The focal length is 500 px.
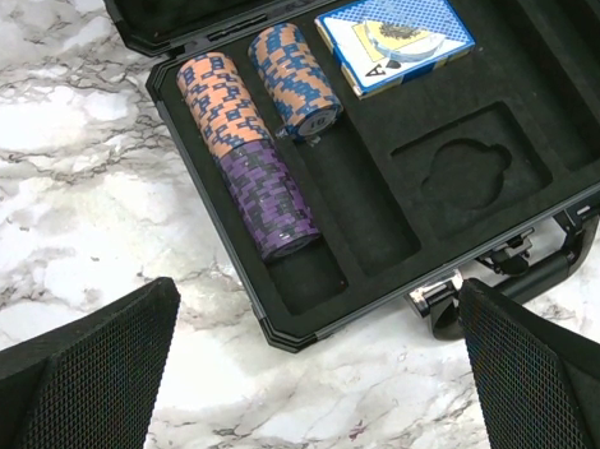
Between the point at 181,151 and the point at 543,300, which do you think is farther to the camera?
the point at 543,300

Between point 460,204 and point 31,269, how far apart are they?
298 millimetres

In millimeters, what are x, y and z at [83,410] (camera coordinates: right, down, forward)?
(-41, 36, 98)

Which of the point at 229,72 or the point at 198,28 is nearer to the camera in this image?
the point at 229,72

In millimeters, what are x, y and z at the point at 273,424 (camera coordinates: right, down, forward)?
(-17, 135, 339)

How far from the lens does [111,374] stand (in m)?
0.11

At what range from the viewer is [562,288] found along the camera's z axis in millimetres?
363

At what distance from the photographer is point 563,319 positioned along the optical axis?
1.174 feet

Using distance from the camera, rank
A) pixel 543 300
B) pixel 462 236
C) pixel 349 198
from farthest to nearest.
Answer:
1. pixel 543 300
2. pixel 349 198
3. pixel 462 236

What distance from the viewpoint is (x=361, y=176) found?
33.6cm

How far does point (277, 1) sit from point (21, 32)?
0.20 m

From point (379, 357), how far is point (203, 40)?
0.824ft

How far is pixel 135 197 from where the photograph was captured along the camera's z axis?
37.2 cm

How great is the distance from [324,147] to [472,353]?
232 mm

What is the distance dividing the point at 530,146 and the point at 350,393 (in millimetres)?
210

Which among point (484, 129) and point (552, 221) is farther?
point (552, 221)

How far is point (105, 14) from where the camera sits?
0.40 m

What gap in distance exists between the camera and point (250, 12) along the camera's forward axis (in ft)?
1.15

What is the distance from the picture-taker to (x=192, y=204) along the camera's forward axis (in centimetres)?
37.1

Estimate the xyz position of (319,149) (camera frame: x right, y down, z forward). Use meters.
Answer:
(0.014, -0.051, 0.344)

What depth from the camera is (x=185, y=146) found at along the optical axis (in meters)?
0.33

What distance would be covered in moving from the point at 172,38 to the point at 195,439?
0.882 feet

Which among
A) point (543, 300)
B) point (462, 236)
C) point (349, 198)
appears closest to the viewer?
point (462, 236)
